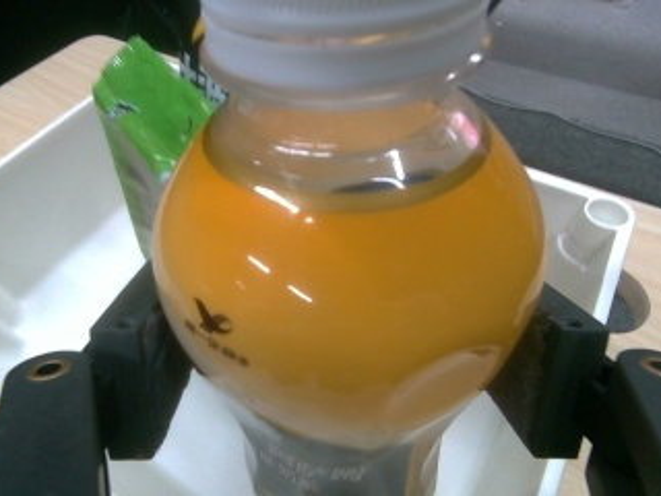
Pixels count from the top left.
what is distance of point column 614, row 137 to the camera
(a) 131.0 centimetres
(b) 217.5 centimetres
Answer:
a
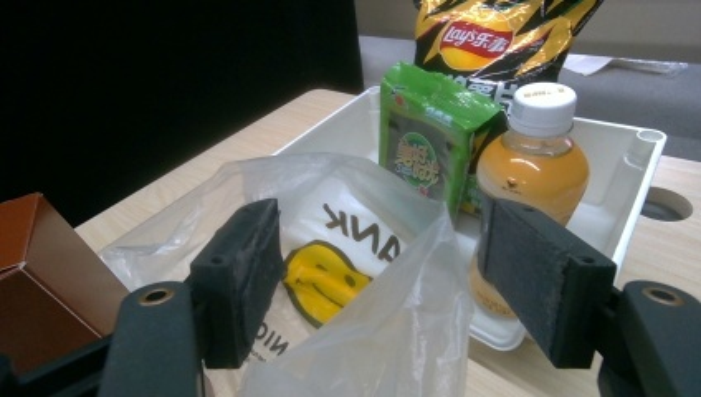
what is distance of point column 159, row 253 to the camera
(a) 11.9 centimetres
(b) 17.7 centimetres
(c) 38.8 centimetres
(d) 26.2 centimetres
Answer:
d
